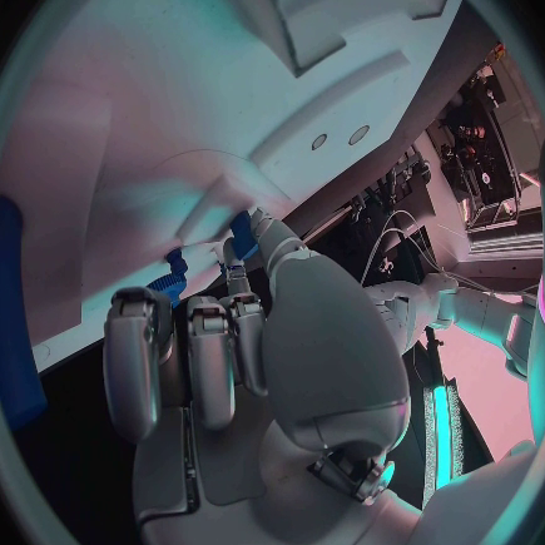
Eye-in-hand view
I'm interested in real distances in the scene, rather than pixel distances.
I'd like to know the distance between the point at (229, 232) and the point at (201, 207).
I get 54 mm.
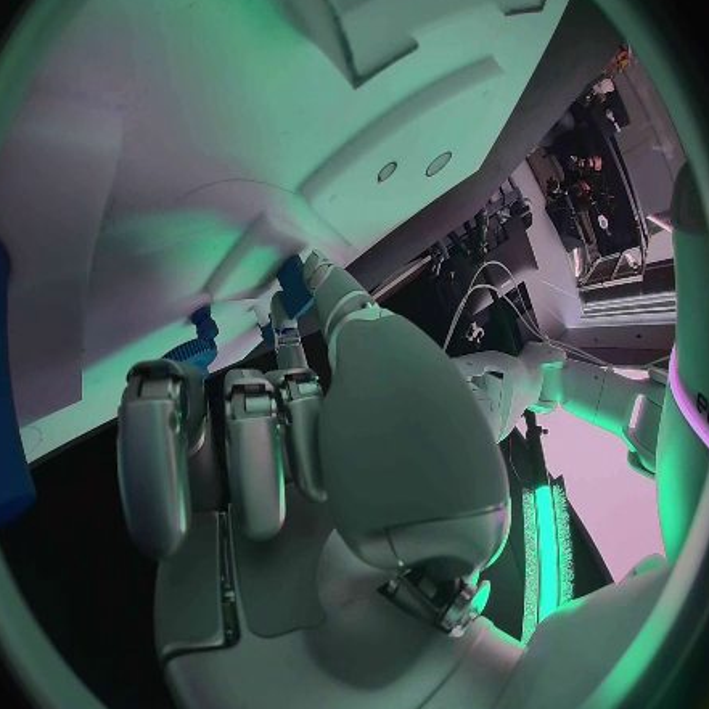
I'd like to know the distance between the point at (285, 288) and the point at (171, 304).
I get 70 mm.
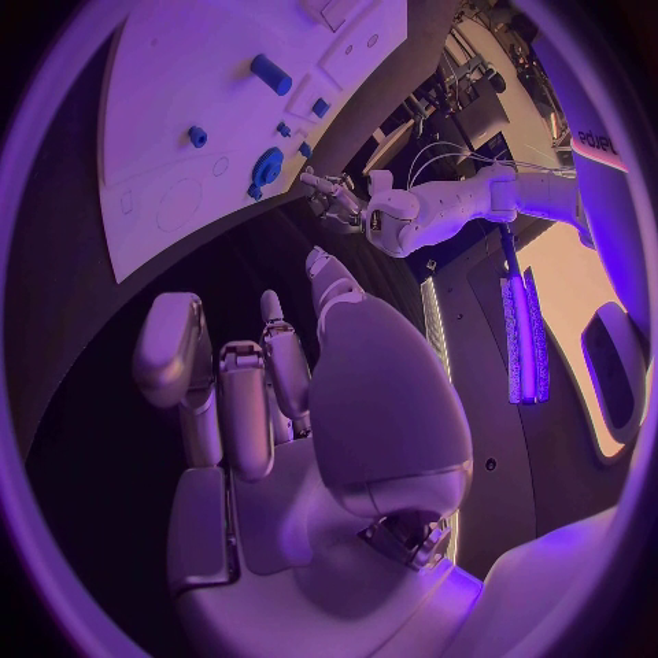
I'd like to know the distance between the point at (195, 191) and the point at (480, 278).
I get 2731 mm.
